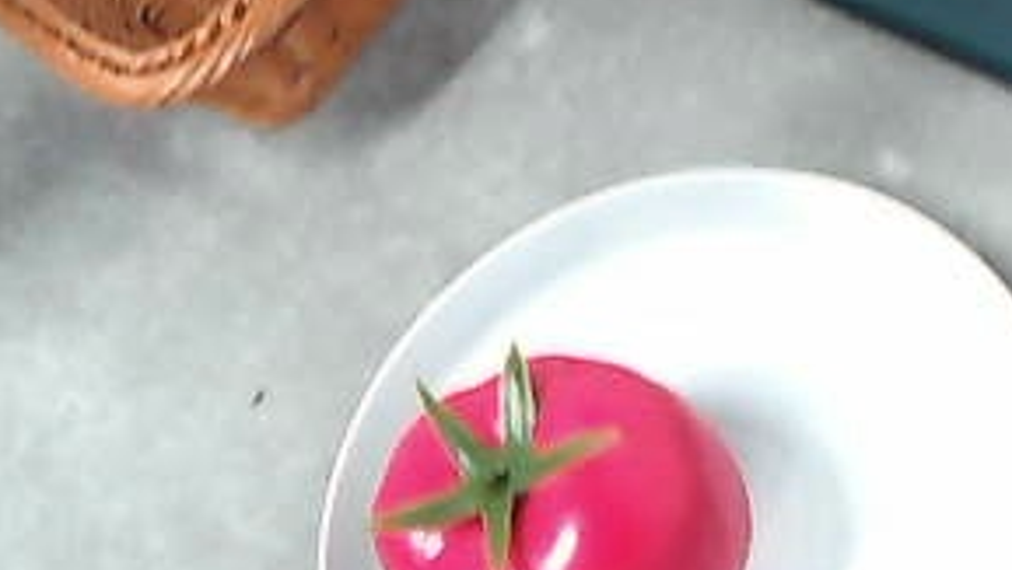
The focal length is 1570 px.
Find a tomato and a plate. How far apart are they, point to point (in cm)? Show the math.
Tomato: pixel (558, 505), depth ≈ 32.8 cm
Plate: pixel (877, 382), depth ≈ 38.6 cm
Gap in the image plane ≈ 8.1 cm
Depth gap = 38.6 - 32.8 = 5.8 cm
Total distance = sqrt(gap in the image plane^2 + depth gap^2) = sqrt(8.1^2 + 5.8^2) = 10.0 cm
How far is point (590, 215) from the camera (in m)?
0.42
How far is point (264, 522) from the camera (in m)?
0.43
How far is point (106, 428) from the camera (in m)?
0.46
